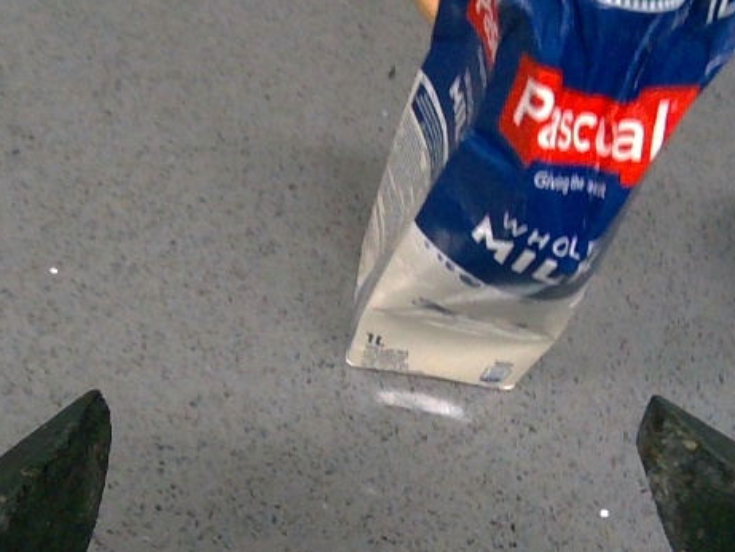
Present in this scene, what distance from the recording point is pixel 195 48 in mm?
372

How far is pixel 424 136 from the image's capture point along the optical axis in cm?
21.3

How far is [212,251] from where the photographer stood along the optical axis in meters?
0.297

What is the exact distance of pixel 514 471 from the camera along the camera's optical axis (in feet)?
0.856

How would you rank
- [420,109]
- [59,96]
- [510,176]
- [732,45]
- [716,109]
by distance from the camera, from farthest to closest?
1. [716,109]
2. [59,96]
3. [420,109]
4. [510,176]
5. [732,45]

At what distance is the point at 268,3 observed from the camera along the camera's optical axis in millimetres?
402

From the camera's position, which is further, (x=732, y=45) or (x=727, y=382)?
(x=727, y=382)

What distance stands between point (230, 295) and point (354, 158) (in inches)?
4.14

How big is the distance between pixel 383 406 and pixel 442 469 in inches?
1.37

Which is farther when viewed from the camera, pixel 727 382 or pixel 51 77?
pixel 51 77

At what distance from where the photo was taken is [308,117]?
13.89 inches

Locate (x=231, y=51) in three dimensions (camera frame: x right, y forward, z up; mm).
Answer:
(-80, 374, 132)

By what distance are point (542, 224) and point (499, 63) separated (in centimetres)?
3.8

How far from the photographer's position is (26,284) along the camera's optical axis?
0.899 ft

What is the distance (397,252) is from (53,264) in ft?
0.570

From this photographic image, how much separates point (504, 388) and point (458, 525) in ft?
0.201

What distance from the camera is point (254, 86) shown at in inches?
14.18

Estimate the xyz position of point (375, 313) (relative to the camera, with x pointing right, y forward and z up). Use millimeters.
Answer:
(3, 232, -14)

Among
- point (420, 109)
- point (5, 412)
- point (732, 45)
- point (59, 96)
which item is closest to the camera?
point (732, 45)

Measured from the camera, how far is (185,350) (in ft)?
0.880

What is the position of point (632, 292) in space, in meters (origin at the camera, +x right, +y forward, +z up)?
(0.127, 0.317, -0.008)

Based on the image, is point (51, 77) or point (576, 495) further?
point (51, 77)

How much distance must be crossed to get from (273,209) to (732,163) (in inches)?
10.23
